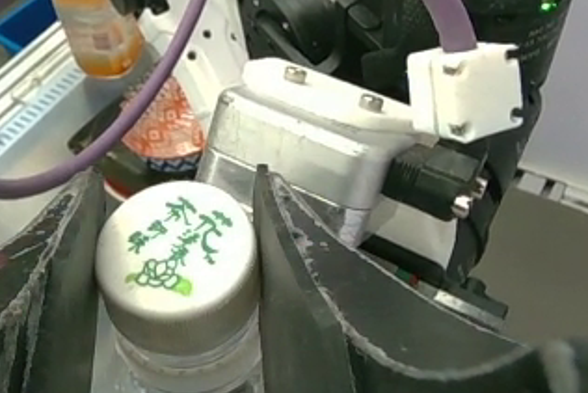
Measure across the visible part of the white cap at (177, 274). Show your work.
Real size ≈ 3.0 cm
Endpoints: (177, 183), (177, 354)
Size in the image = 354 - 183 = 171 px
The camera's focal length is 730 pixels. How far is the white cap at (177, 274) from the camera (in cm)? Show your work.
Distance = focal length * real size / size in the image = 730 * 3.0 / 171 = 12.8 cm
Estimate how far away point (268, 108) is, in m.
0.162
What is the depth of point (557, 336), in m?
0.588
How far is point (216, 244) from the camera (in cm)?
12.6
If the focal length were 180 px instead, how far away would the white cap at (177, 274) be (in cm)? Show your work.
Distance = focal length * real size / size in the image = 180 * 3.0 / 171 = 3.2 cm
